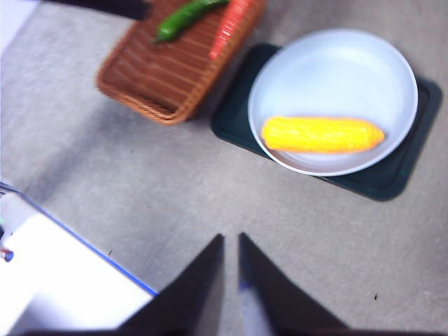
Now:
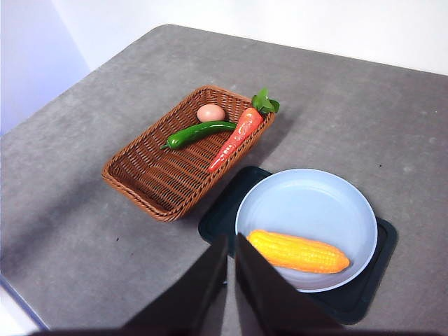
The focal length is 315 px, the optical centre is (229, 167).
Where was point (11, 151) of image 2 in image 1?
[7, 79]
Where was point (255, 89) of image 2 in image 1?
out of view
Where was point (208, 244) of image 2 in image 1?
[225, 142]
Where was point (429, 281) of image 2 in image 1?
out of view
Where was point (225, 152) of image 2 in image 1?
[225, 32]
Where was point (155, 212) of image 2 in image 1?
[160, 116]
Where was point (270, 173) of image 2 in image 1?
[283, 47]
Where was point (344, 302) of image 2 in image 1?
[379, 179]
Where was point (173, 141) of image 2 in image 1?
[164, 32]
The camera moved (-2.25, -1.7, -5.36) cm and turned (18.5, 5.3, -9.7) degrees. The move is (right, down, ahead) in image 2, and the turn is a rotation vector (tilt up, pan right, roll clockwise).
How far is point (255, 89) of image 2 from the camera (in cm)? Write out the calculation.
Same point in image 1: out of view, so can't triangulate
Estimated depth ≈ 73.4 cm
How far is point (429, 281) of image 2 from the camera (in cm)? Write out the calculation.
Same point in image 1: out of view, so can't triangulate
Estimated depth ≈ 41.0 cm
